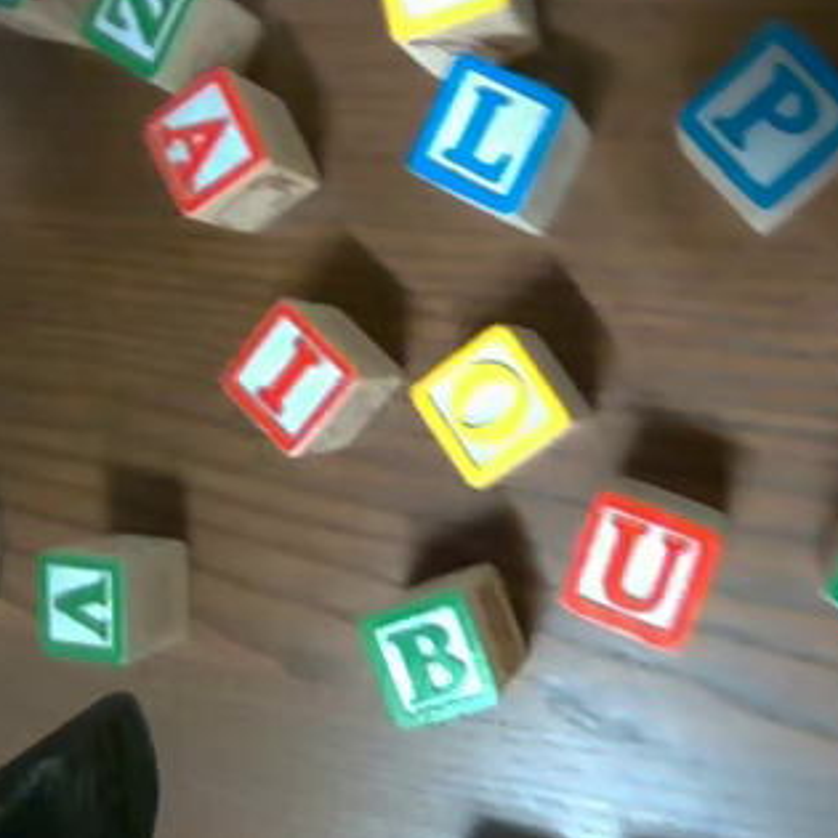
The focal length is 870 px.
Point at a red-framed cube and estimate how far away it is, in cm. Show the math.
Location: (650, 541)
Edge pixels: (577, 540), (708, 587)
Apparent size = sqrt((708 - 577)^2 + (587 - 540)^2) = 139 px
True size ≈ 3.1 cm
Distance from the camera = focal length * true size / apparent size = 870 * 3.1 / 139 = 19.4 cm
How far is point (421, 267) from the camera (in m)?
0.24
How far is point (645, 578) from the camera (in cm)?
19.7
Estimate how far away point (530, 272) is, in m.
0.23
